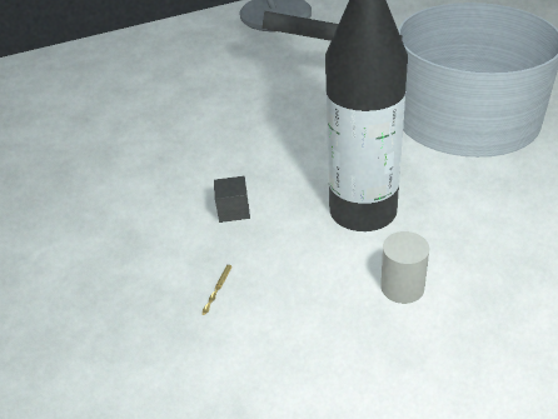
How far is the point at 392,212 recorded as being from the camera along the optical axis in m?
0.642

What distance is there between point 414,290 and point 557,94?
44.9 cm

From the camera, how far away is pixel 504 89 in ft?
2.179

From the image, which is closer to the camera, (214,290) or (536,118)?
(214,290)

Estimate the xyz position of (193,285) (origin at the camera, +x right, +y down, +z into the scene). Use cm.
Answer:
(-8.4, 7.5, 60.5)

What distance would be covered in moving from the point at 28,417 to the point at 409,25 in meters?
0.619

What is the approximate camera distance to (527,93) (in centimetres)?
67.5

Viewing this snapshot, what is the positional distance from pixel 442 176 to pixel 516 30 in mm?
252

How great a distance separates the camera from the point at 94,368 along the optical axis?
1.772 ft

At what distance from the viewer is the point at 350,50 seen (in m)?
0.522

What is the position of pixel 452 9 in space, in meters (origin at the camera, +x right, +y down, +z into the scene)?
(0.235, -0.271, 0.804)

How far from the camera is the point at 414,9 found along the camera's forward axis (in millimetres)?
1074

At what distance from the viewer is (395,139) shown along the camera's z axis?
22.84 inches

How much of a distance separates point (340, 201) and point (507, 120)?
234 mm

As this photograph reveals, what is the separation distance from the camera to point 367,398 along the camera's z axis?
493 millimetres
